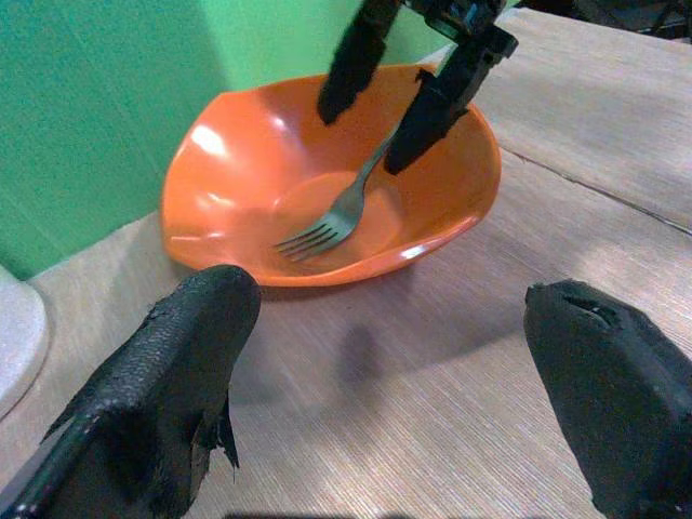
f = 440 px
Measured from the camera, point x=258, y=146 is 30 cm away.
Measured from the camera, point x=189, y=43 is 28 cm away.
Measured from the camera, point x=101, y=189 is 29 cm away.
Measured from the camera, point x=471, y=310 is 23 cm away.
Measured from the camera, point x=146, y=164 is 30 cm away.
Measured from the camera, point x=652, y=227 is 25 cm away.
